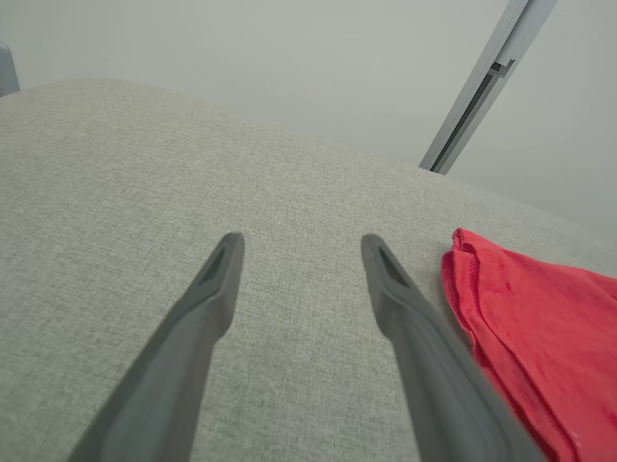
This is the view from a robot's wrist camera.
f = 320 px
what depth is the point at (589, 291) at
0.197 metres
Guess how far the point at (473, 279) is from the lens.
0.207 metres
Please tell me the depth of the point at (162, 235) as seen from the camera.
0.197 metres
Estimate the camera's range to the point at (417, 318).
0.071 metres
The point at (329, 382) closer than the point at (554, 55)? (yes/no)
yes
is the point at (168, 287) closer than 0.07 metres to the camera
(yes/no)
no
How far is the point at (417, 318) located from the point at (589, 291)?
0.204 metres
